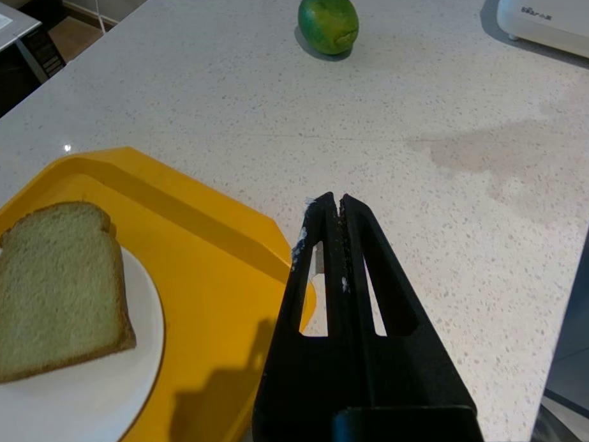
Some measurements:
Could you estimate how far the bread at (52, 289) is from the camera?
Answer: Roughly 32.9 cm.
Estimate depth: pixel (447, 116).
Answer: Roughly 45.8 cm.
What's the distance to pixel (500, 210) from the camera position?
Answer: Roughly 39.4 cm.
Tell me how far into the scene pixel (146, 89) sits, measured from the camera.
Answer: Roughly 48.7 cm.
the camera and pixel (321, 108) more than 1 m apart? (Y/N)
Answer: N.
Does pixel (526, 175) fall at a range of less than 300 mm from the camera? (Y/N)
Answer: N.
